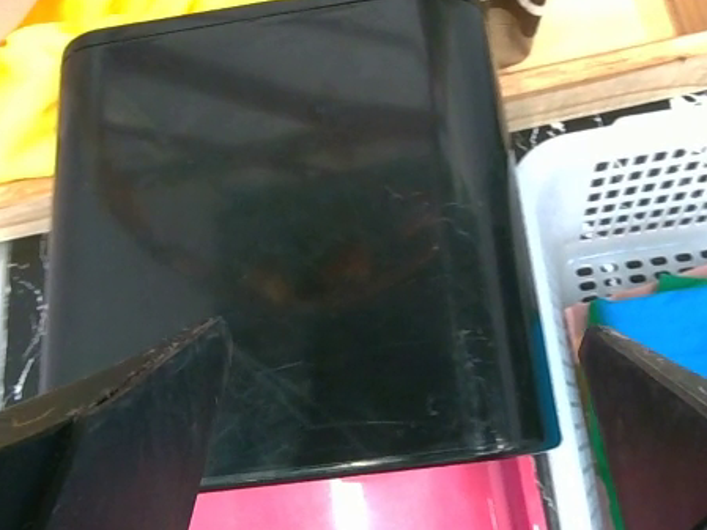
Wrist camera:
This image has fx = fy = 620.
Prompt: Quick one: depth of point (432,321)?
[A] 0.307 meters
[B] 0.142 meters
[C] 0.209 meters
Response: C

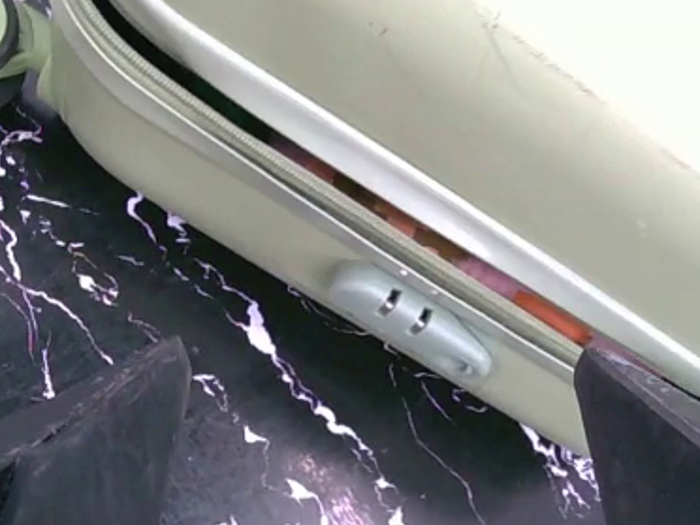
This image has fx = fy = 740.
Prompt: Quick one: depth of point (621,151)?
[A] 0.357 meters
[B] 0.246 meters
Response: B

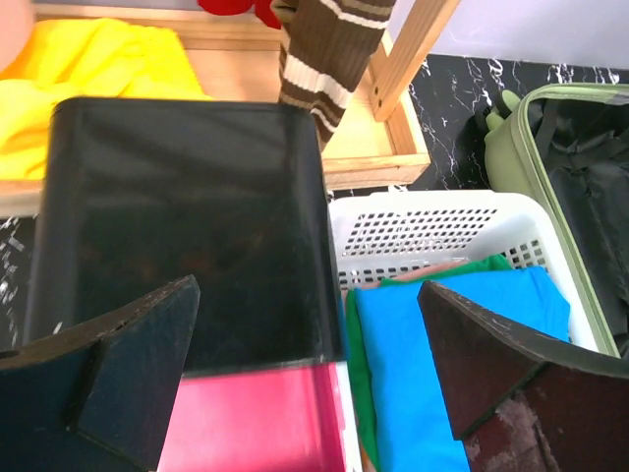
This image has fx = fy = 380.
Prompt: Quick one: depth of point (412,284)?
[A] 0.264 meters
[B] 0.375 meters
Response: B

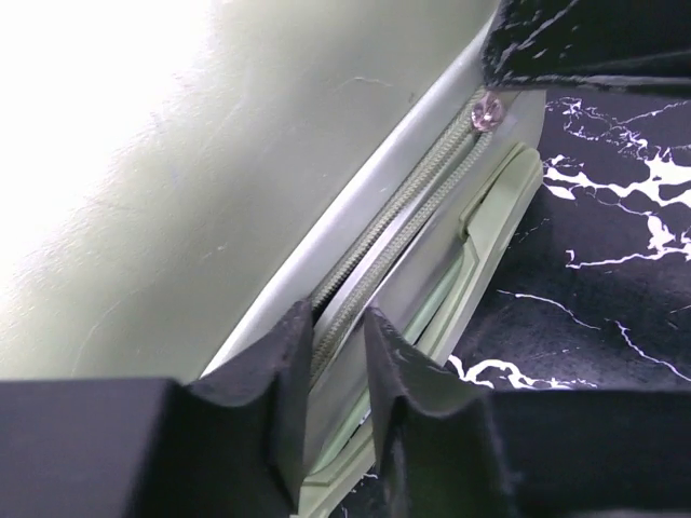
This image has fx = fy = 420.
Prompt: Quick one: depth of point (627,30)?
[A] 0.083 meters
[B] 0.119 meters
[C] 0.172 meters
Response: A

